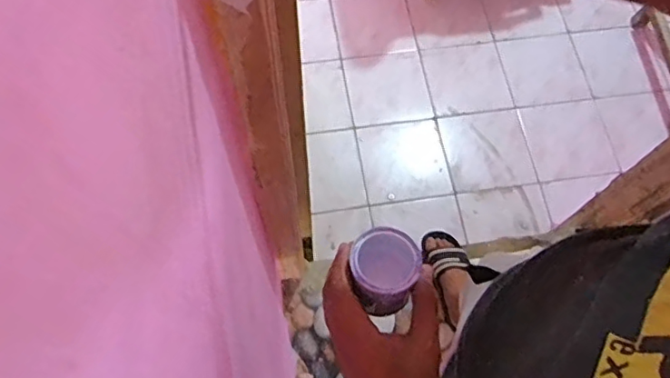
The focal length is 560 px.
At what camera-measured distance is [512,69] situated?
2.119 metres

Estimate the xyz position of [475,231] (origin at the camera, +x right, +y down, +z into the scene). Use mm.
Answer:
(483, 145, 1934)

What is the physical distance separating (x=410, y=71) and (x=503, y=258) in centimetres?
92.5

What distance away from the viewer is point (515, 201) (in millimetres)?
1955

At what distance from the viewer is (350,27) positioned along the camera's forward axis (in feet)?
7.081

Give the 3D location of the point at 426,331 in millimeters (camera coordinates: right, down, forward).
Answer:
(72, 112, 444)

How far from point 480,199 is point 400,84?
538 millimetres

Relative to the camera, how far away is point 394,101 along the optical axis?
83.36 inches

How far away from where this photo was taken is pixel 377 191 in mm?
1961

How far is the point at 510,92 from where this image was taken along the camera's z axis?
2.111m

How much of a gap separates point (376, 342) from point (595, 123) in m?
1.933

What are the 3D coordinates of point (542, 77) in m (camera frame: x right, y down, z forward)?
(0.777, -0.417, 2.106)

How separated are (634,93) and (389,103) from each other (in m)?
0.896

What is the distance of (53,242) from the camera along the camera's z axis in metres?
0.231

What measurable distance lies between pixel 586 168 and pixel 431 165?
58.2cm

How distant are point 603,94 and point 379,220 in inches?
38.33

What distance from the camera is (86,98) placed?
26.1cm

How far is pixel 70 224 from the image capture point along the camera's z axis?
24.1 cm
